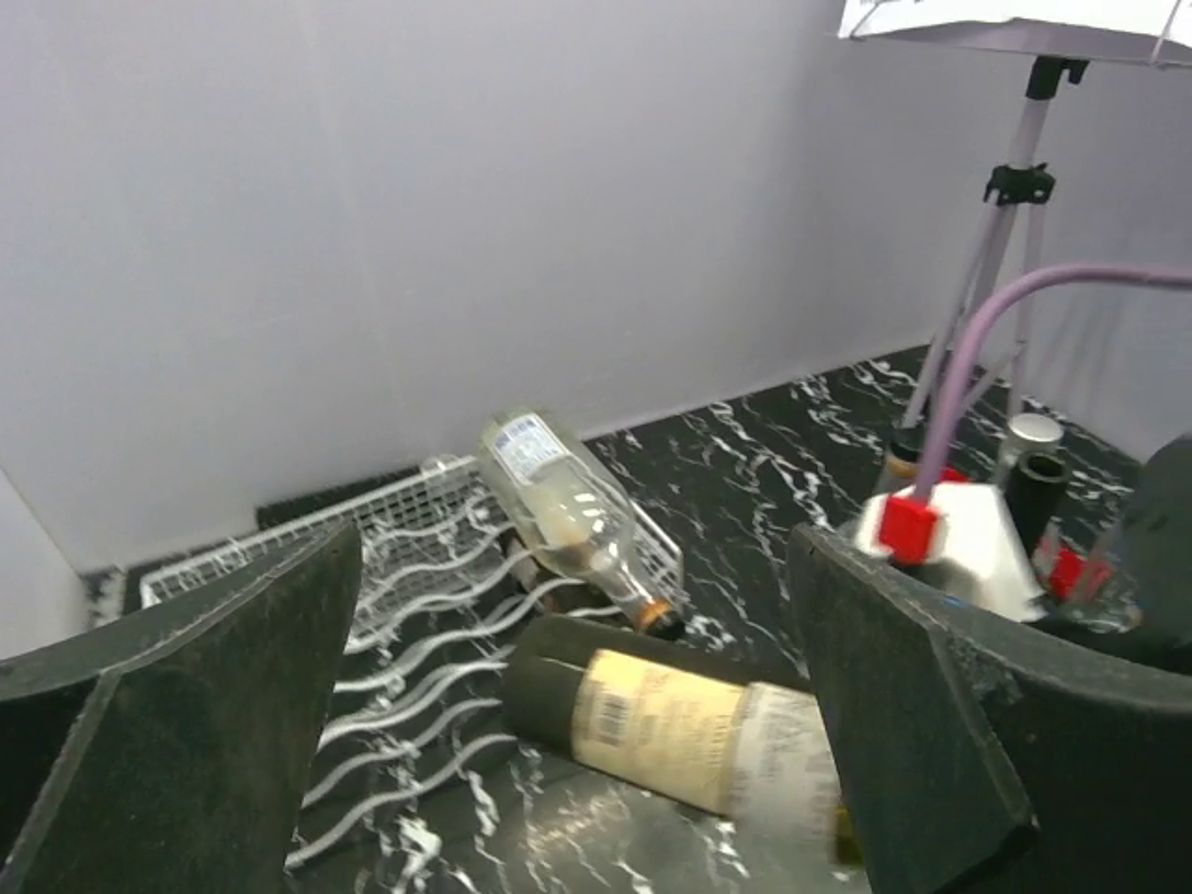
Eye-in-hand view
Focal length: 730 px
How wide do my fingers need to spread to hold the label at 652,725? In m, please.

0.075 m

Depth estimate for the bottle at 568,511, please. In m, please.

0.573 m

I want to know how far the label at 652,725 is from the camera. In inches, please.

13.2 in

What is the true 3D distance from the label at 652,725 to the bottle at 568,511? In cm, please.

25.4 cm

